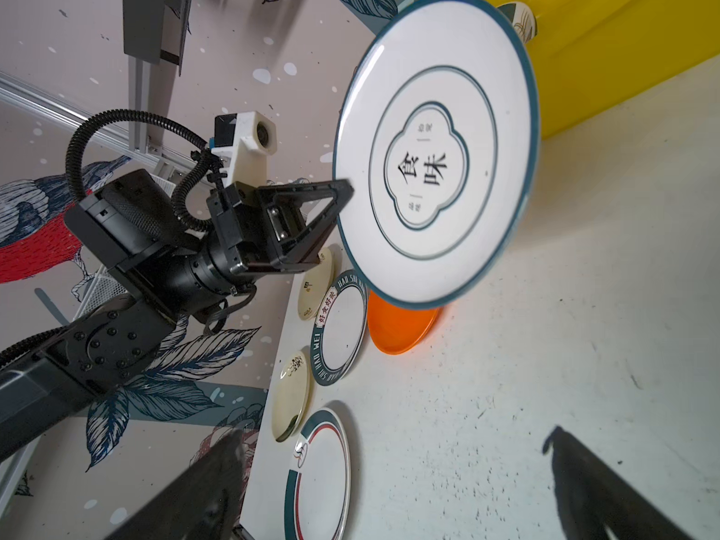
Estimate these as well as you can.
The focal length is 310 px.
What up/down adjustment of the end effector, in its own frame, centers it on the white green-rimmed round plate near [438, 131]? In gripper coordinates, the vertical correction needed to align with the white green-rimmed round plate near [438, 131] is 7.5 cm up.
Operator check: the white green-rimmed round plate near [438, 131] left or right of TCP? It's right for the white green-rimmed round plate near [438, 131].
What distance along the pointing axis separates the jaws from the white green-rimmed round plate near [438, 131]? 14.2 cm.
